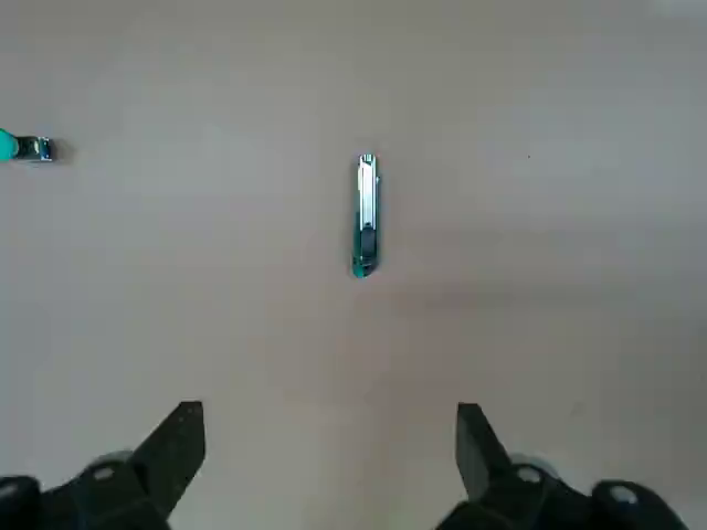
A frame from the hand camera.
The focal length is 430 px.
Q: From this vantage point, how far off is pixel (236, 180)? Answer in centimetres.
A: 59.9 cm
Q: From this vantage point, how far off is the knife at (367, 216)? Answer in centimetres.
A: 59.7 cm
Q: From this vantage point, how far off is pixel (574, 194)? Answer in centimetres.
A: 60.7 cm
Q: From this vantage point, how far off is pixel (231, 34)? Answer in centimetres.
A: 56.8 cm
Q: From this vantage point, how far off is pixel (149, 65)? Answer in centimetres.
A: 57.2 cm
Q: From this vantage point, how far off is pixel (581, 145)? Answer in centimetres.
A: 59.6 cm
